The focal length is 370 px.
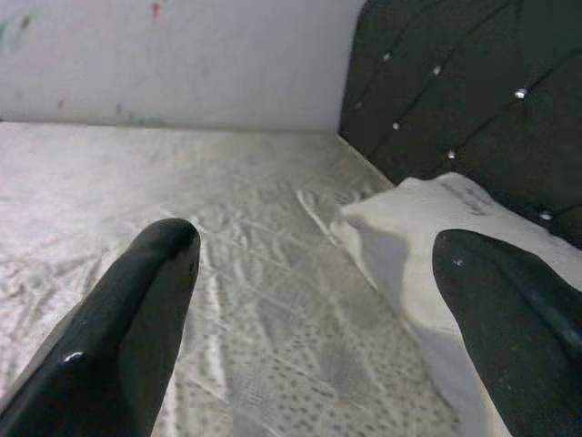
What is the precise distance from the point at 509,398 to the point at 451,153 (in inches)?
36.49

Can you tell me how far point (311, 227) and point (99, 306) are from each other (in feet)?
2.72

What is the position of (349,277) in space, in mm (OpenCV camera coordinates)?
(109, 120, 744)

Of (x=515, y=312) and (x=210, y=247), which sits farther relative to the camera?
(x=210, y=247)

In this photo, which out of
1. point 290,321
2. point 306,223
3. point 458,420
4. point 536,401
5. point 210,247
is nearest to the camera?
point 536,401

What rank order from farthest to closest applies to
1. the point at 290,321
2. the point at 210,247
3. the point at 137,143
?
the point at 137,143 > the point at 210,247 > the point at 290,321

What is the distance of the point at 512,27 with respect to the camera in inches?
29.77

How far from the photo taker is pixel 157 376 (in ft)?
0.25

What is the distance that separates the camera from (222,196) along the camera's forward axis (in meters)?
0.97

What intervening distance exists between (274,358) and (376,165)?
857 millimetres

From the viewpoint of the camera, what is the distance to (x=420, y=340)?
563 mm

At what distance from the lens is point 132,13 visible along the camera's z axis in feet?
3.94

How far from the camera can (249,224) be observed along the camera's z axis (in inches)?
34.00

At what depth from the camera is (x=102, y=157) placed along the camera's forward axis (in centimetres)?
108.2

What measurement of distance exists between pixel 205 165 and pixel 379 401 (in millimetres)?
835

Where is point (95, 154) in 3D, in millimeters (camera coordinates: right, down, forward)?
(-593, -188, 1096)

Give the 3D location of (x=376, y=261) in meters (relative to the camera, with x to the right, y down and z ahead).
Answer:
(0.152, 0.083, 0.694)

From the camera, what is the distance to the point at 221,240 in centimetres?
79.0

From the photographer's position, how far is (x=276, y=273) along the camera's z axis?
720 millimetres

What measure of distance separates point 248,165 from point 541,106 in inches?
30.31

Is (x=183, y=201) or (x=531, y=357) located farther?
(x=183, y=201)

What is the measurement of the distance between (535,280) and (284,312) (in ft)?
1.92

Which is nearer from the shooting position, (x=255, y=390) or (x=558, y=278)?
(x=558, y=278)
